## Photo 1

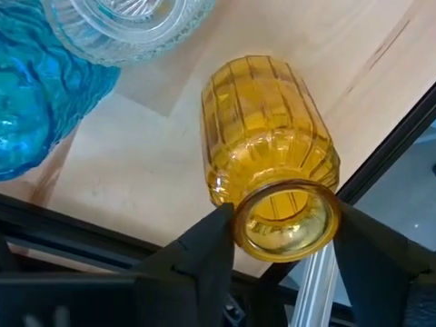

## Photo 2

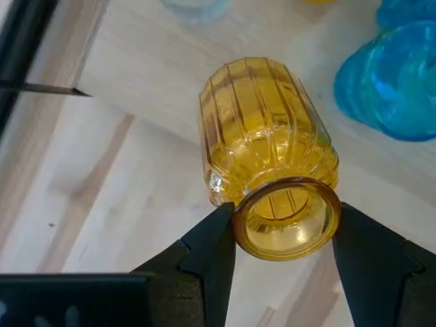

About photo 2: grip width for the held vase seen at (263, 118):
5.2 centimeters
